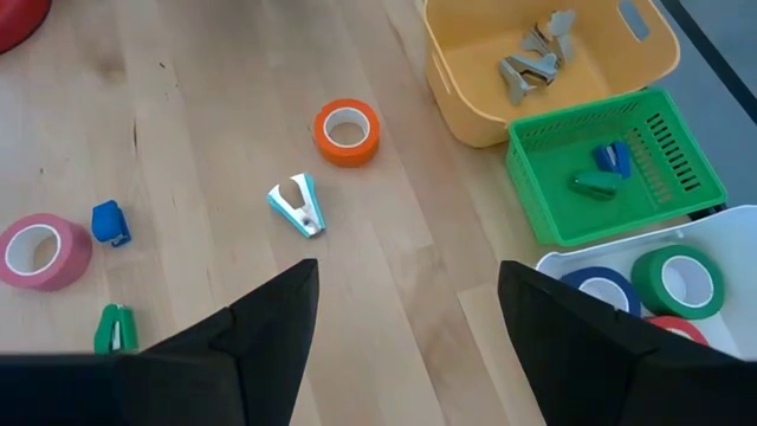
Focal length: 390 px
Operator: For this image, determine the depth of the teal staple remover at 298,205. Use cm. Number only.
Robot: 35.7
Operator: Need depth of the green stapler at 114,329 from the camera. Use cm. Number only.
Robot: 30.5
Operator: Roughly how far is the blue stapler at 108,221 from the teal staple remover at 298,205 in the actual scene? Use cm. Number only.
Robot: 16.2
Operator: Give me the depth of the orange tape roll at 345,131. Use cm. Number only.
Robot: 37.9
